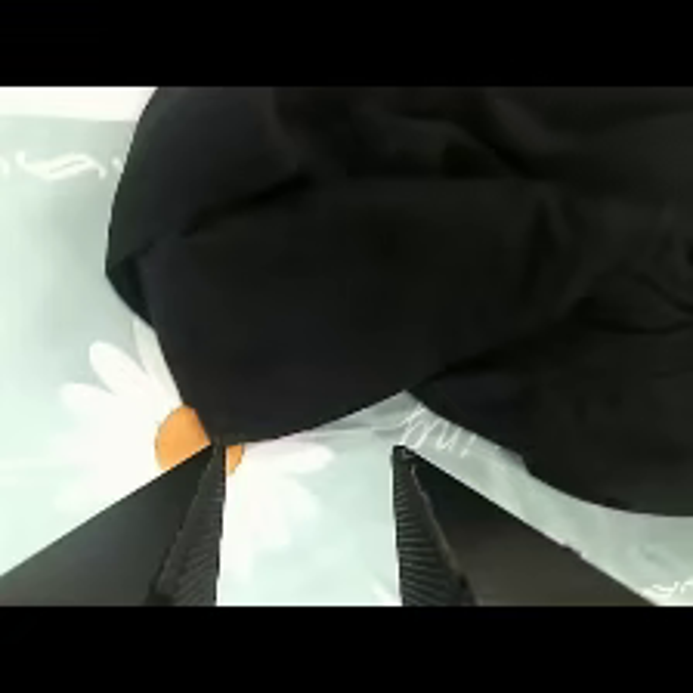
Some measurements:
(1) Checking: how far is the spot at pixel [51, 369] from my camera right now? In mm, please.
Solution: 286 mm
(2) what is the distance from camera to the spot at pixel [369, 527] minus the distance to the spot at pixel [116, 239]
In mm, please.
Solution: 62 mm
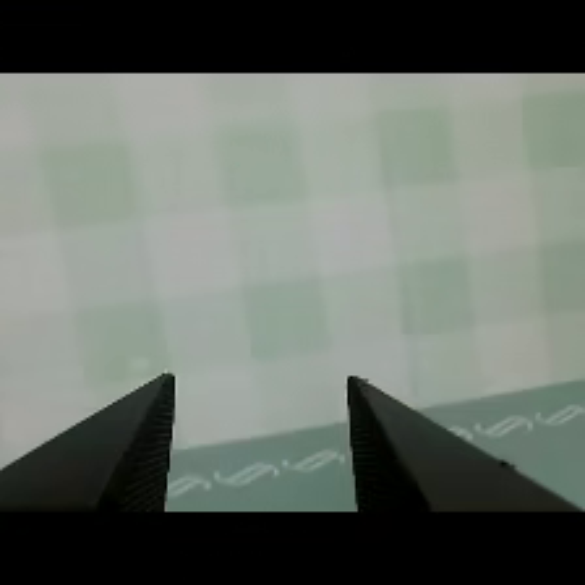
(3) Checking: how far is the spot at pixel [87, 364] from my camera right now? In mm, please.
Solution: 296 mm
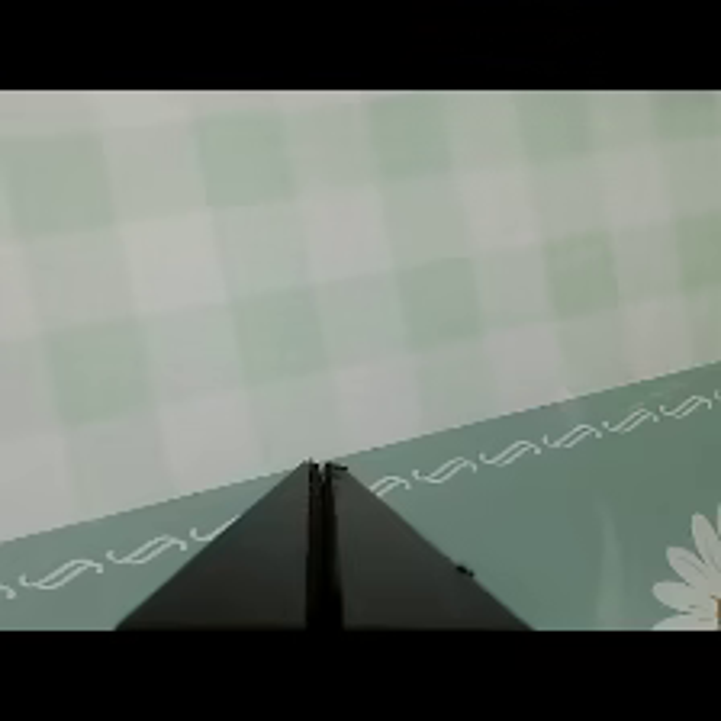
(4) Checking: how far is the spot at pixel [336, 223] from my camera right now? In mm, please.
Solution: 351 mm
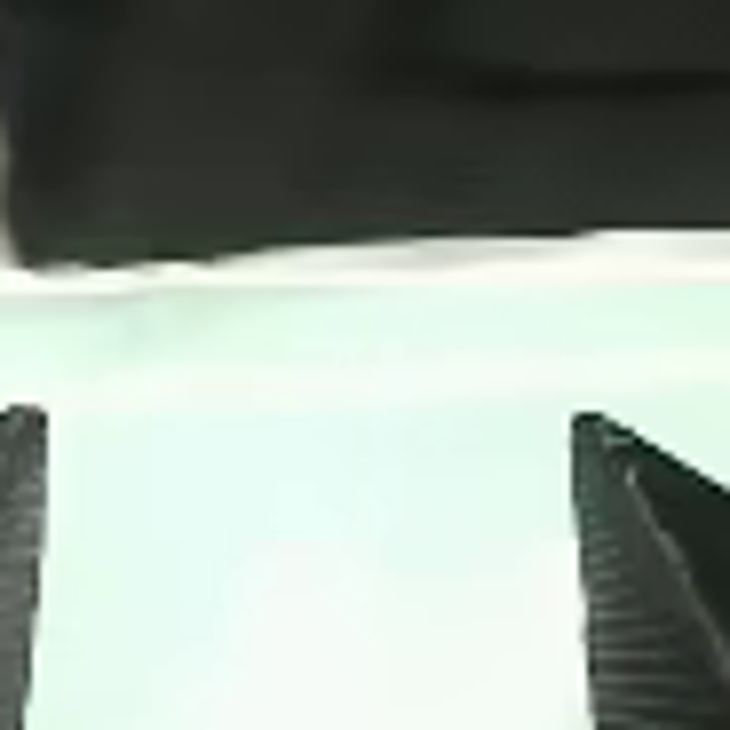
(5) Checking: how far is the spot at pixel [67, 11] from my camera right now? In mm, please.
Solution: 293 mm
